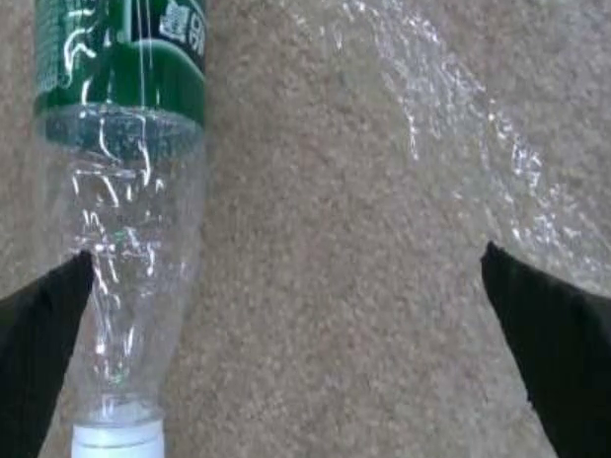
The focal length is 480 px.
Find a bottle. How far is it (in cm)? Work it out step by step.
Location: (121, 210)
Edges: (37, 207), (204, 208)
Size in the image = √((204 − 37)² + (208 − 207)²) = 167 px
Real size ≈ 5.6 cm
Depth = focal length × real size / size in the image = 480 × 5.6 / 167 = 16.1 cm
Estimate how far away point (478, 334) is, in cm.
20.4
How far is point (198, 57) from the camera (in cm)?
17.0
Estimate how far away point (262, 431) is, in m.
0.201
